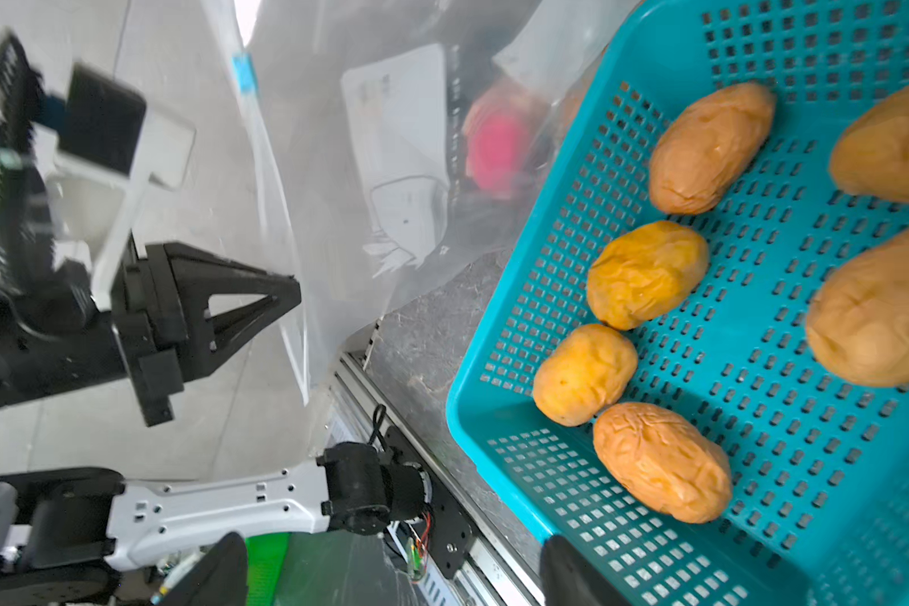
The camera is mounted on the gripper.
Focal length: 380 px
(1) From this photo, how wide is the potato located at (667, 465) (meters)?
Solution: 0.060 m
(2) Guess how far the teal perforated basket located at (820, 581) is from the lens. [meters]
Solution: 0.219 m
